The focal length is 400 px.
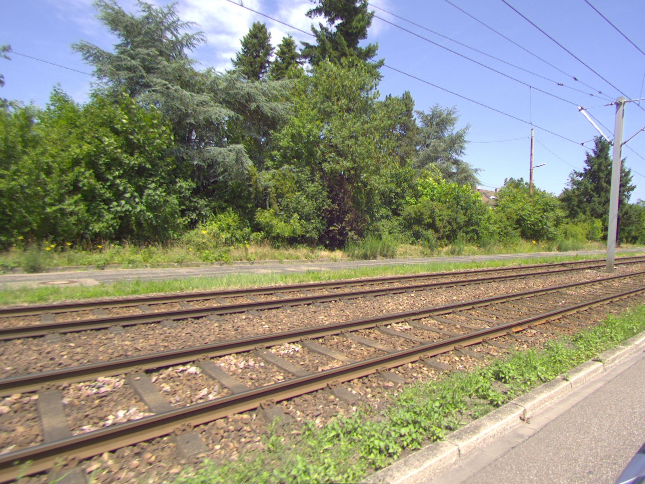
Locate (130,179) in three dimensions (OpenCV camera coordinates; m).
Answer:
(-7.22, -2.27, 15.41)

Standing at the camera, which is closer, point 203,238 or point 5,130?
point 5,130

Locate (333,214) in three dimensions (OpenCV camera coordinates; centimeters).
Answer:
(58, -139, 2074)

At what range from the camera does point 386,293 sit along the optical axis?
9.45 metres

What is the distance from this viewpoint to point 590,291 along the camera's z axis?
10.8 meters

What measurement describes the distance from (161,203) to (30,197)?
12.6ft

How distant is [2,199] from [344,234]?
14.1 m

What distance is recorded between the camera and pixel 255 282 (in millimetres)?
10184

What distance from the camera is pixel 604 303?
28.3ft

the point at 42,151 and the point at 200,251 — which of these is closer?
the point at 42,151

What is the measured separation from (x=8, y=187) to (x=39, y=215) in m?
1.12

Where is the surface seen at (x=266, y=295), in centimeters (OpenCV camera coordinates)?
(-123, 115, 903)

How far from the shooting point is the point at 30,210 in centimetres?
1331

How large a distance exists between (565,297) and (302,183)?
13.3m

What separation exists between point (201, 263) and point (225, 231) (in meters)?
2.21

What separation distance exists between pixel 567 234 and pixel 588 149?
20.4m

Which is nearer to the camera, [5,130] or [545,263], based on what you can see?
[5,130]

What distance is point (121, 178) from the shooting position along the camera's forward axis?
48.8ft

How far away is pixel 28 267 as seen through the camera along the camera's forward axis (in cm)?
1259

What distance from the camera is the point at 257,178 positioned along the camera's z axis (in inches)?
751

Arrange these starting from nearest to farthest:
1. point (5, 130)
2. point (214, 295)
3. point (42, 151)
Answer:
point (214, 295) < point (5, 130) < point (42, 151)

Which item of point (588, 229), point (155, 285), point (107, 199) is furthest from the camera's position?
point (588, 229)

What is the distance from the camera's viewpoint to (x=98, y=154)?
14.9 meters
